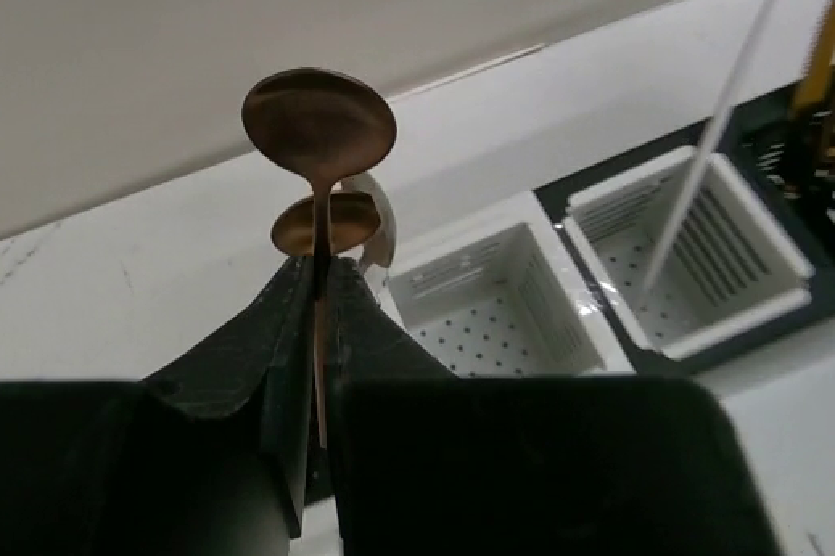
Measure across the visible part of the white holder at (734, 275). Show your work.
Actual size ~ 8.7 cm
Edge pixels: (648, 163), (730, 336)
Size in pixels = sqrt((730 - 648)**2 + (336 - 163)**2) = 191 px
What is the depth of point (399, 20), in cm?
42.4
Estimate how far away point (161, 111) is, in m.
0.424
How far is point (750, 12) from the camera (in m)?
0.482
